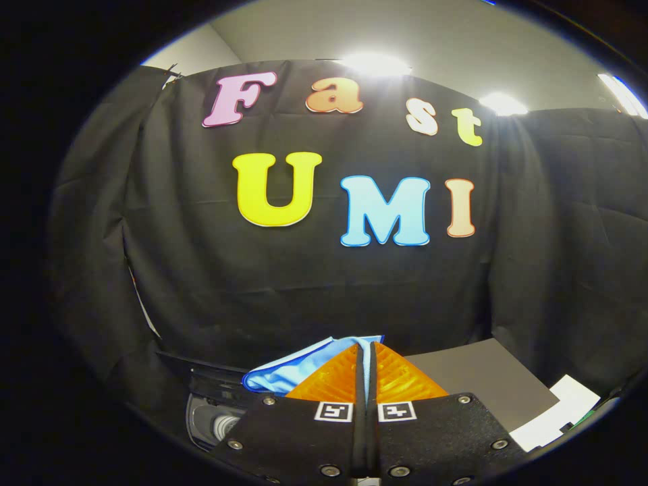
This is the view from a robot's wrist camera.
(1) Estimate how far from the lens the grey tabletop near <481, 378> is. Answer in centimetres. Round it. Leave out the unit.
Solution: 27
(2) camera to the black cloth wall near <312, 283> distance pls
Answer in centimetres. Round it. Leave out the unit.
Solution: 87
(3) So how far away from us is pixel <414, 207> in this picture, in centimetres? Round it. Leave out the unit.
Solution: 85
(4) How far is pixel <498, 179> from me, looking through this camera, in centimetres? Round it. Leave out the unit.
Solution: 87
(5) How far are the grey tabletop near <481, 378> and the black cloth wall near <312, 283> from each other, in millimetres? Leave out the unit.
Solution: 697
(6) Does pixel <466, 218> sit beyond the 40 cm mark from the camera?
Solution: Yes.
